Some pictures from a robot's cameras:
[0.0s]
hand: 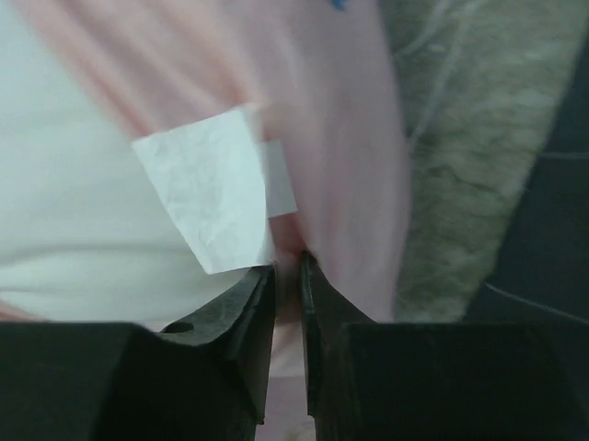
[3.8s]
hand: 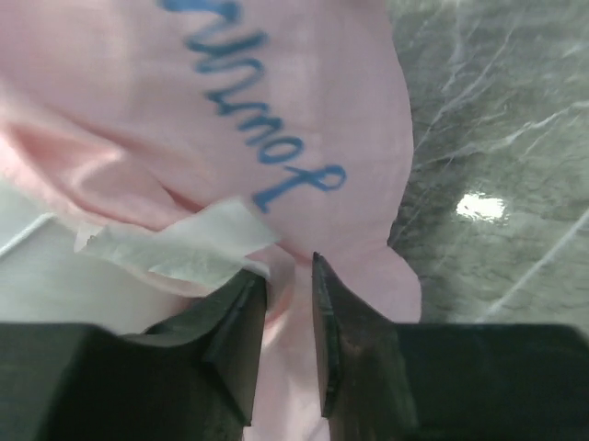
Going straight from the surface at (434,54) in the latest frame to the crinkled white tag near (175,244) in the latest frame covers 22.9 cm.
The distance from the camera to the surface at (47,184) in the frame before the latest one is 18.0 cm.
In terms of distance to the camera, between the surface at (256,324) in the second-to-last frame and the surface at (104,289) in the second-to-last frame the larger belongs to the surface at (104,289) in the second-to-last frame.
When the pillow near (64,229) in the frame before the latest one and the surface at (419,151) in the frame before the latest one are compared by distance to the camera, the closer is the pillow near (64,229) in the frame before the latest one.
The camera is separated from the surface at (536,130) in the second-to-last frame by 22.1 cm.
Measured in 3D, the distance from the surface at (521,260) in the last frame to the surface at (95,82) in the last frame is 22.6 cm.
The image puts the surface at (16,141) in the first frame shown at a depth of 17.9 cm.
